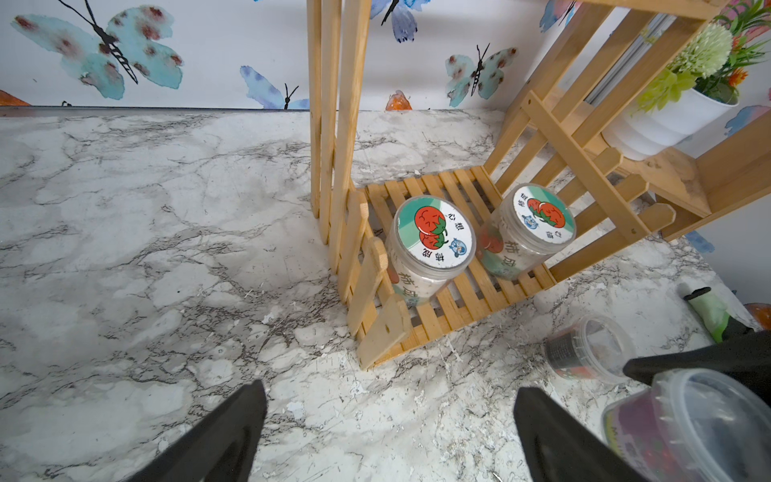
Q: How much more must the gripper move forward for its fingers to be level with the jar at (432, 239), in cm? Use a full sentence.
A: Measured along the approach axis, the fingertips are short of the jar at (432, 239) by 16.4 centimeters.
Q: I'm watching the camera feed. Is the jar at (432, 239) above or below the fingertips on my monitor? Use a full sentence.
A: The jar at (432, 239) appears above the fingertips in the photo.
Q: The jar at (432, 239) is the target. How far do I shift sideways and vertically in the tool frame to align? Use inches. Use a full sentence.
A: The sideways and vertical offset from the gripper's axis to the jar at (432, 239) is 1.6 inches right and 0.8 inches down.
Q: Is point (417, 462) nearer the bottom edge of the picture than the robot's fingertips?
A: Yes.
